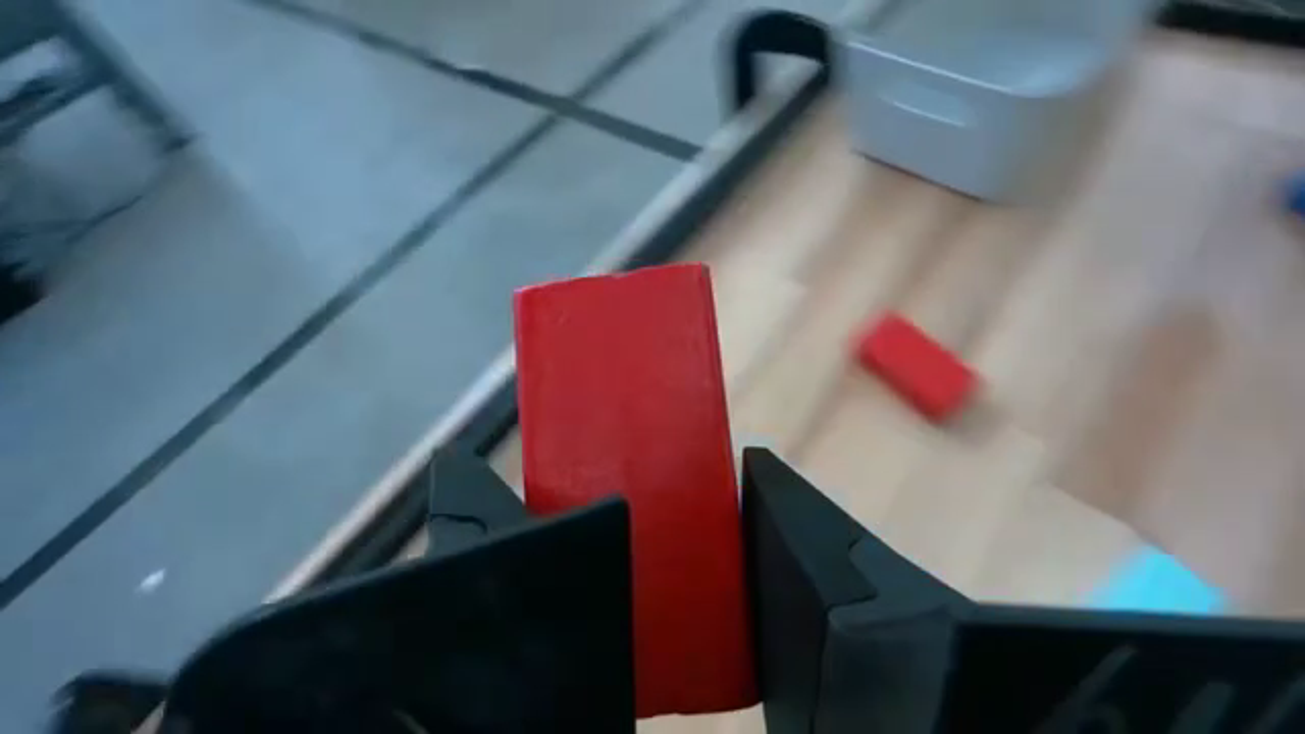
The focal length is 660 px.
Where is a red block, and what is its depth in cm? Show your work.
Location: (922, 370)
Endpoints: (870, 328), (961, 404)
Size in pixels = √((961 − 870)² + (404 − 328)²) = 119 px
Actual size ≈ 5.9 cm
Distance from the camera = focal length × actual size ÷ size in pixels = 660 × 5.9 ÷ 119 = 32.7 cm
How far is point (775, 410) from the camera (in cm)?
34.7
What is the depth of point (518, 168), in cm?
193.3
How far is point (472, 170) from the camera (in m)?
1.97
